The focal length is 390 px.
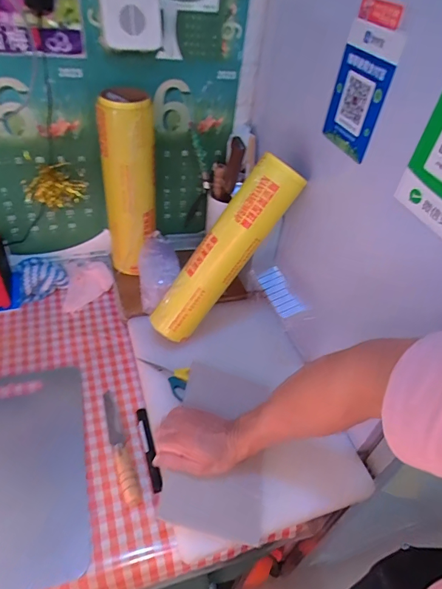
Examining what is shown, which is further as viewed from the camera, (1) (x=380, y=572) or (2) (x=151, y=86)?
(2) (x=151, y=86)

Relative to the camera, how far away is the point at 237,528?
0.533 metres

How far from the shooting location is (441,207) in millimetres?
439

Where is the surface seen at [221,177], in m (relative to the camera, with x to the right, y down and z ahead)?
(0.002, -0.259, 0.871)

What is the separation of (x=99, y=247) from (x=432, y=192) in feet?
2.397

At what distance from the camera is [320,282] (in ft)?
3.218

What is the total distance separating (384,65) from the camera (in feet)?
1.662

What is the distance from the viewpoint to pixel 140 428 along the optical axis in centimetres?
65.2

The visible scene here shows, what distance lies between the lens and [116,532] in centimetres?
54.5

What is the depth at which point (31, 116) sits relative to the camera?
0.731 metres

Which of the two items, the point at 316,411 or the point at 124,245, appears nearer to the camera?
the point at 316,411

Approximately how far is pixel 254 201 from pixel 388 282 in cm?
48.9

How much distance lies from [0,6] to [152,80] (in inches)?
10.46

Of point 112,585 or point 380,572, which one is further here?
point 112,585

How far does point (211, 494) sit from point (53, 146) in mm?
695

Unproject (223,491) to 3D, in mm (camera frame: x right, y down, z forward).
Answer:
(3, 280, 560)

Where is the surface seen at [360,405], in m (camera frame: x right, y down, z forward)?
(0.147, 0.117, 0.413)

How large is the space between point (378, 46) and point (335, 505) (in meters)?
0.648

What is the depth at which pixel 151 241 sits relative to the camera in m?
0.844

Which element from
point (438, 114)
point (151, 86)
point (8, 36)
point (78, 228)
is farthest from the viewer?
point (78, 228)

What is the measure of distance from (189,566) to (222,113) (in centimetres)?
84.0

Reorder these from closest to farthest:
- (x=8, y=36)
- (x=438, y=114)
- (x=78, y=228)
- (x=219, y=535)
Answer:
(x=438, y=114) < (x=219, y=535) < (x=8, y=36) < (x=78, y=228)

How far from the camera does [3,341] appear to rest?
77.1 centimetres
